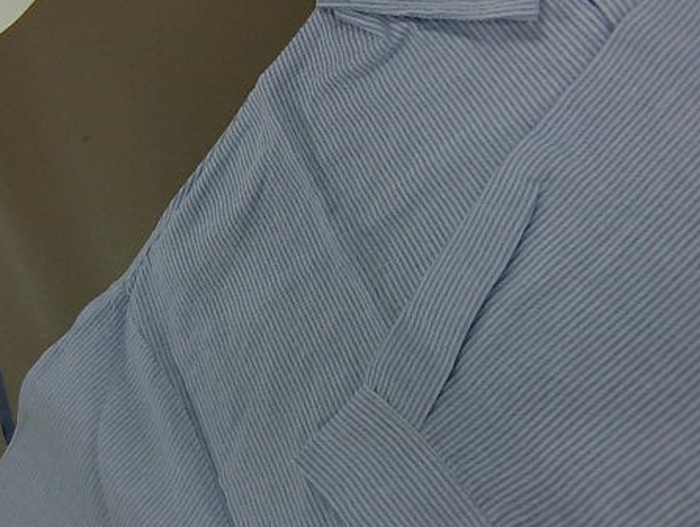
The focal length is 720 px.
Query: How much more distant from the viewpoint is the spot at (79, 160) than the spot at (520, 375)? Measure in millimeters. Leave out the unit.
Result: 139
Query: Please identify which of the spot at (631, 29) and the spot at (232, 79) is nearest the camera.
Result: spot at (631, 29)
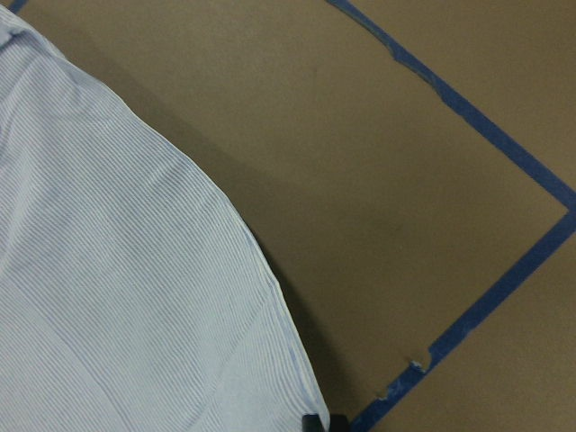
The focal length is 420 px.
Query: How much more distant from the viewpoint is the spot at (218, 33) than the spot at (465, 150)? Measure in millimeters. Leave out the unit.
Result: 42
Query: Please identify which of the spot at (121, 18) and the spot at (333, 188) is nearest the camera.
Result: spot at (333, 188)
